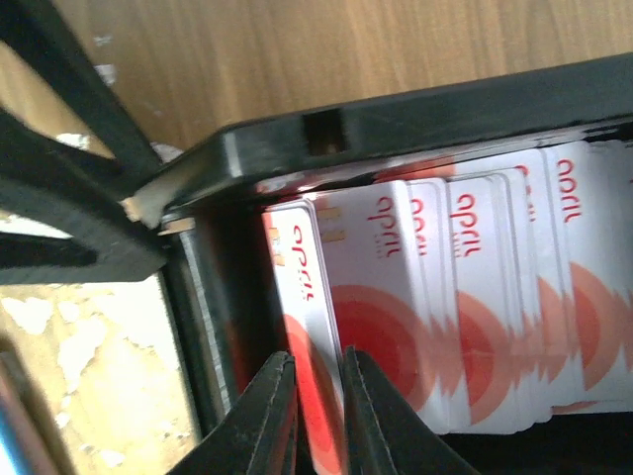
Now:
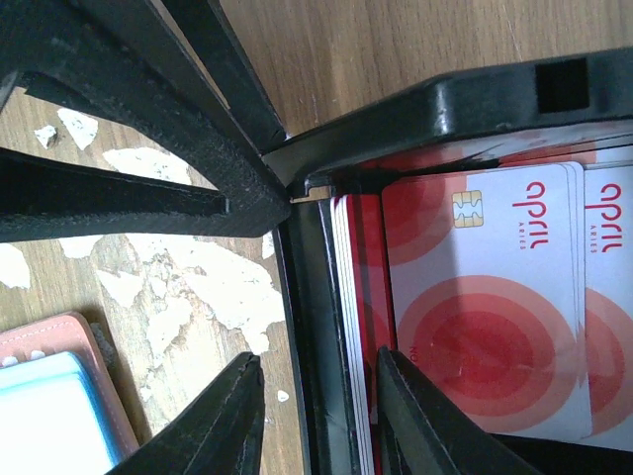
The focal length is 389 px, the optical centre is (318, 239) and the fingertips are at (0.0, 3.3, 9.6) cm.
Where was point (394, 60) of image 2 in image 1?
[283, 81]
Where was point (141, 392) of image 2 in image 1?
[57, 419]
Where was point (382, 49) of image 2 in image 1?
[271, 71]
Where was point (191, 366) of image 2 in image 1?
[109, 387]
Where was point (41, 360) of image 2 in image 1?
out of view
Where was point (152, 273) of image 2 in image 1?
[61, 297]
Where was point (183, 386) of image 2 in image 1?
[102, 408]
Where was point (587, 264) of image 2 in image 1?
[454, 269]
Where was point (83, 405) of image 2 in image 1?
out of view
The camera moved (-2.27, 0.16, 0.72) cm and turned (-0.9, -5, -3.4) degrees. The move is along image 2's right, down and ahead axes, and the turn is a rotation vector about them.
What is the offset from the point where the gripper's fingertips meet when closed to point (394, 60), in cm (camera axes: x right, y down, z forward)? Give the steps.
Same point in image 1: (283, 81)
Lens distortion: small
Corrected for the turn = (283, 81) rotated by (0.9, 5, 3.4) degrees = (327, 74)
Shift in x = 327 - 394 = -67 px
Pixels from centre = 327 - 318 = 9 px
Depth = (focal length × move right - pixels from centre × move ahead) / shift = (389 × (-2.27) - 9 × 0.72) / (-67) = (-883.03 - 6.48) / (-67) = -889.51 / (-67) = 13.3 cm
Right of the camera = (x - centre x) × depth / focal length = (394 - 318) × 13.3 / 389 = 2.6 cm
Down from the camera = (y - centre y) × depth / focal length = (60 - 239) × 13.3 / 389 = -6.1 cm
Offset = (right, down, depth) - fingertips = (2.6, -6.1, 13.3) - (0.0, 3.3, 9.6) = (2.6, -9.4, 3.7) cm
Would the fingertips close on that exact spot? no
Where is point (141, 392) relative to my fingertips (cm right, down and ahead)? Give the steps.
Same point in image 1: (57, 419)
Lens distortion: small
Corrected for the turn = (57, 419) rotated by (0.9, 5, 3.4) degrees = (96, 389)
Shift in x = 96 - 141 = -45 px
Pixels from centre = 96 - 318 = -222 px
Depth = (focal length × move right - pixels from centre × move ahead) / shift = (389 × (-2.27) - (-222) × 0.72) / (-45) = (-883.03 - (-159.84)) / (-45) = -723.19 / (-45) = 16.1 cm
Right of the camera = (x - centre x) × depth / focal length = (141 - 318) × 16.1 / 389 = -7.3 cm
Down from the camera = (y - centre y) × depth / focal length = (392 - 239) × 16.1 / 389 = 6.3 cm
Offset = (right, down, depth) - fingertips = (-7.3, 6.3, 16.1) - (0.0, 3.3, 9.6) = (-7.3, 3.0, 6.5) cm
Would the fingertips close on that exact spot? no
